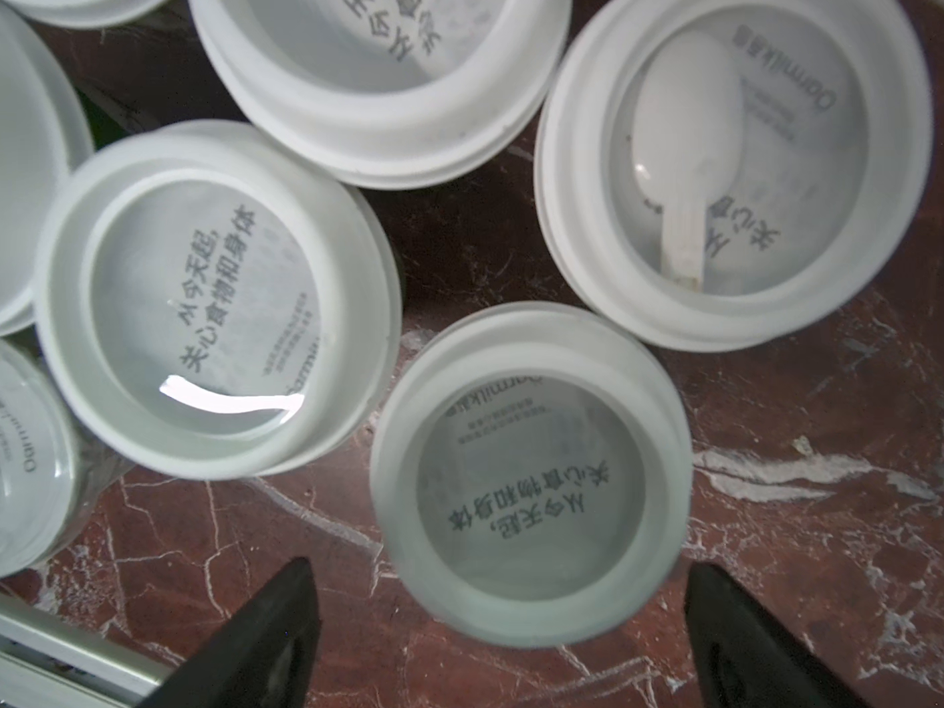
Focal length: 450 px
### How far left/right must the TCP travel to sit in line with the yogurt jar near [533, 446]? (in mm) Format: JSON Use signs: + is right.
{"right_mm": 7}

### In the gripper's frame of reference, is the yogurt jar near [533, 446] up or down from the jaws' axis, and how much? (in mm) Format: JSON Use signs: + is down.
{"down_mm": -20}

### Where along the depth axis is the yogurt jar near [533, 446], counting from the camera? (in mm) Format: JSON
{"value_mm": 103}

